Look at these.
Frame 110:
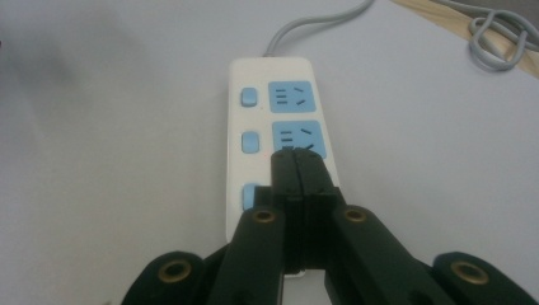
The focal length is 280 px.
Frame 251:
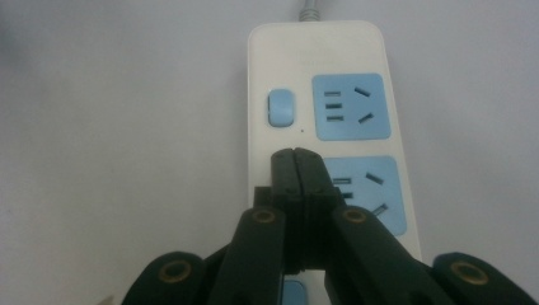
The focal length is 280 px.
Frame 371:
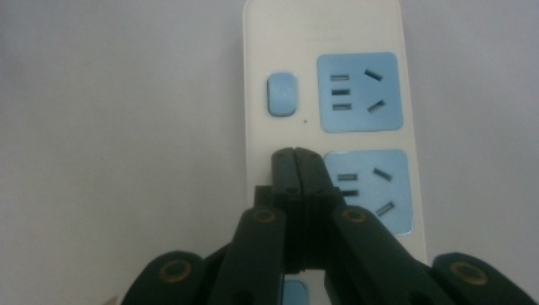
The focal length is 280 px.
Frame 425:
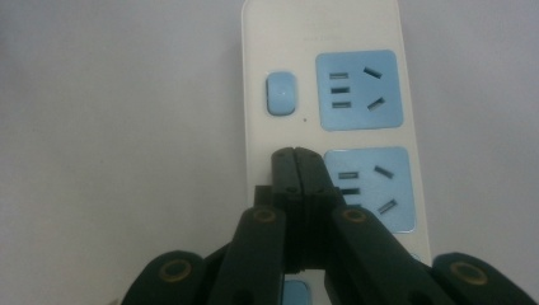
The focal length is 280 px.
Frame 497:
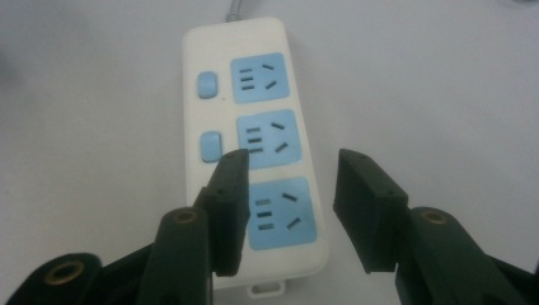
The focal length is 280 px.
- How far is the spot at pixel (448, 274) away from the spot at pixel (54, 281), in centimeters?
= 7.6
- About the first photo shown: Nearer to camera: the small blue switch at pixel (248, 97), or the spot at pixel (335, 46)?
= small blue switch at pixel (248, 97)
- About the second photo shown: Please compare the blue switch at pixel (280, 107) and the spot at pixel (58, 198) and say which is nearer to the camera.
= blue switch at pixel (280, 107)
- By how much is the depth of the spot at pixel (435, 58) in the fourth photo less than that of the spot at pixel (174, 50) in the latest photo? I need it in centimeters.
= 7.3
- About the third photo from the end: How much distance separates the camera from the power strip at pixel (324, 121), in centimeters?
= 11.5
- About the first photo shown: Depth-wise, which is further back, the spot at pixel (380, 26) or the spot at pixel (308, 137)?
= spot at pixel (380, 26)
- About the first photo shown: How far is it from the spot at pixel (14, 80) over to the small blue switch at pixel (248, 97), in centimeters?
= 22.8
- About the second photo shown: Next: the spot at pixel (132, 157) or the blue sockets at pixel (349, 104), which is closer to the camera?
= blue sockets at pixel (349, 104)
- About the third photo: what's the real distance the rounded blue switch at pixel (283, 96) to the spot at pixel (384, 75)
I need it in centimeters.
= 4.4
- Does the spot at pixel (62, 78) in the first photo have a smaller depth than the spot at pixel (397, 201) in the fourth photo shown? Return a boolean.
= False
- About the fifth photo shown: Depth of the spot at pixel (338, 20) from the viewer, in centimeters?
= 22.5
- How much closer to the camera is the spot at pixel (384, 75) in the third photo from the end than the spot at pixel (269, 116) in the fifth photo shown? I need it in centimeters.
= 4.6
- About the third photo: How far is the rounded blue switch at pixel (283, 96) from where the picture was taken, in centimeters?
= 11.6
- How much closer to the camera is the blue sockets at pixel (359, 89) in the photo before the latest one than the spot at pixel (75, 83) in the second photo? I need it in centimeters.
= 5.4
